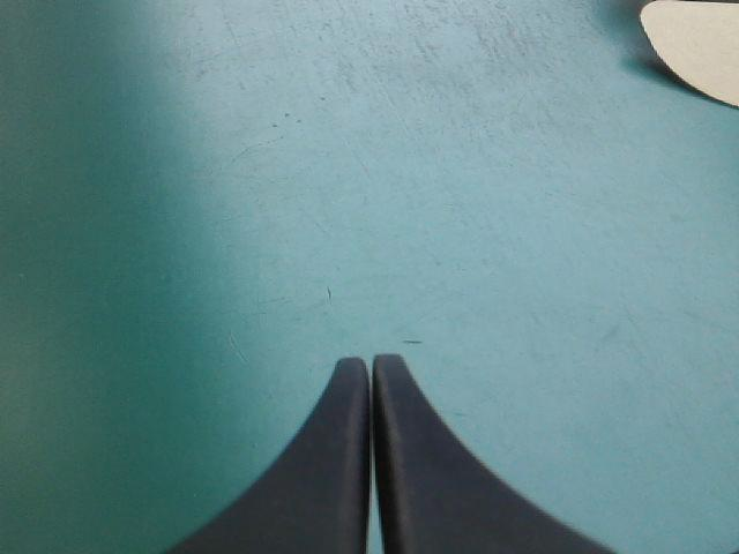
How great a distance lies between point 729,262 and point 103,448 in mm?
333

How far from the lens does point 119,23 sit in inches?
17.73

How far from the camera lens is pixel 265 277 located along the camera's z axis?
0.306m

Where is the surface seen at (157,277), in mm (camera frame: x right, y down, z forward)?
(-110, 15, 304)

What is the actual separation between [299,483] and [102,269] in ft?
0.879

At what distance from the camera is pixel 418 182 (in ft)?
1.160

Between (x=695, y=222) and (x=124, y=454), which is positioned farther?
(x=695, y=222)

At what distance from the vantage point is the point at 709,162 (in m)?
0.372

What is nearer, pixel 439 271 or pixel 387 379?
pixel 387 379

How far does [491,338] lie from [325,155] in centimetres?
16.0

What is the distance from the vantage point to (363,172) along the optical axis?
358 mm

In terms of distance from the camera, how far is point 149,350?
0.911 feet

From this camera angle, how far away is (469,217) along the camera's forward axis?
1.106 feet

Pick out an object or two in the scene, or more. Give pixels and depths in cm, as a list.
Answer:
- lid (699, 42): 45.5 cm

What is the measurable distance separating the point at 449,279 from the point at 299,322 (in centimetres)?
8.4

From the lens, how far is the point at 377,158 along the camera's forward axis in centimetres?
36.7

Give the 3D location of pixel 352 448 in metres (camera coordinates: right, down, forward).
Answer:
(-0.002, 0.029, 0.082)
